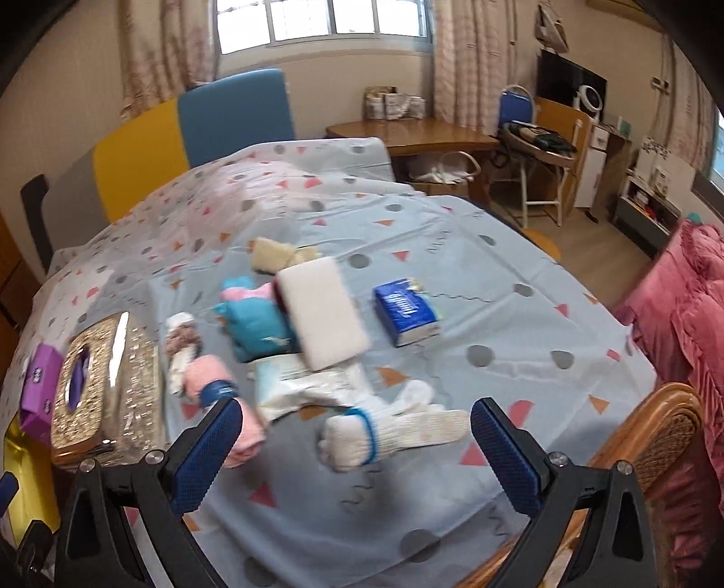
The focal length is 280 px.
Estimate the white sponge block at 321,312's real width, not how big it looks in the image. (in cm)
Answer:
6.0 cm wide.
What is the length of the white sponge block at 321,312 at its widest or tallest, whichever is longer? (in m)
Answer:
Around 0.099 m, longest side.
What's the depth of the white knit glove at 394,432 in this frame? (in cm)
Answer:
I'd say 19.4 cm.
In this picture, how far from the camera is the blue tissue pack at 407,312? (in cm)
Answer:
Its depth is about 28.8 cm.
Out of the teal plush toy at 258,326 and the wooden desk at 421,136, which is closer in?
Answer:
Should be the teal plush toy.
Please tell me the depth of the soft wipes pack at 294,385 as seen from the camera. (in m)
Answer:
Depth: 0.232 m.
